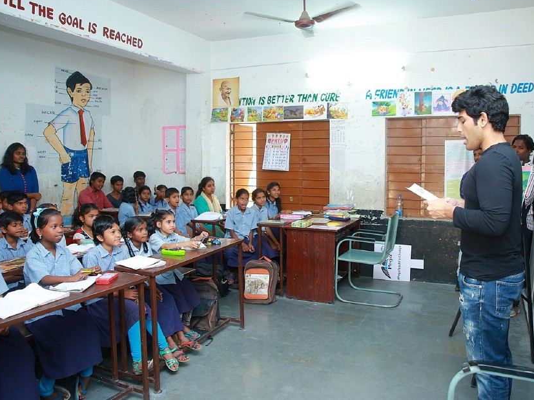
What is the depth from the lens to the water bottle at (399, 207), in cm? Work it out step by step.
Opposite edges: (399, 194), (399, 217)
True size parallel to the image plane: about 30.2 cm
Size in pixels = 217 - 194 = 23 px
Focal length: about 450 px
Distance from the camera = focal length * true size / size in pixels = 450 * 30.2 / 23 = 590.9 cm
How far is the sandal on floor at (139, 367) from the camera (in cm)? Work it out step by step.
Opposite edges: (132, 366), (153, 366)
True size parallel to the image plane: about 13.4 cm
Size in pixels = 153 - 132 = 21 px
Distance from the camera = focal length * true size / size in pixels = 450 * 13.4 / 21 = 287.1 cm
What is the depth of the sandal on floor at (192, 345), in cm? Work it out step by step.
Opposite edges: (180, 344), (201, 347)
True size parallel to the image plane: about 16.1 cm
Size in pixels = sqrt((201 - 180)^2 + (347 - 344)^2) = 21 px
Distance from the camera = focal length * true size / size in pixels = 450 * 16.1 / 21 = 345.0 cm
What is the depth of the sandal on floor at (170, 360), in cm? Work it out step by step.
Opposite edges: (163, 349), (176, 371)
True size parallel to the image plane: about 17.0 cm
Size in pixels = sqrt((176 - 163)^2 + (371 - 349)^2) = 26 px
Distance from the camera = focal length * true size / size in pixels = 450 * 17.0 / 26 = 294.2 cm
